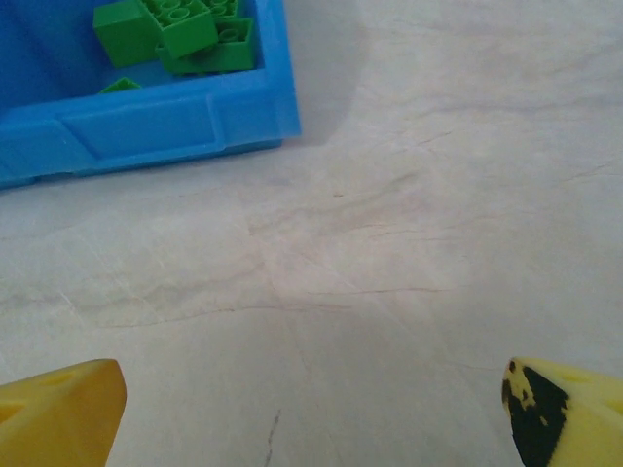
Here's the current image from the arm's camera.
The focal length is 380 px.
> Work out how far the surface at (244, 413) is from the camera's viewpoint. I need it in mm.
The surface at (244, 413) sits about 149 mm away.
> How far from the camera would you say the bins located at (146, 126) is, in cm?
18.1 cm or so.
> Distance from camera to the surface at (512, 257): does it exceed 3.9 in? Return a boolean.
true
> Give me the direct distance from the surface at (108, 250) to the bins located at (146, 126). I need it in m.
Estimated: 0.068 m.
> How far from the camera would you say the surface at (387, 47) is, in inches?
About 11.0 in.
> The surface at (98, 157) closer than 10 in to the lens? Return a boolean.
true
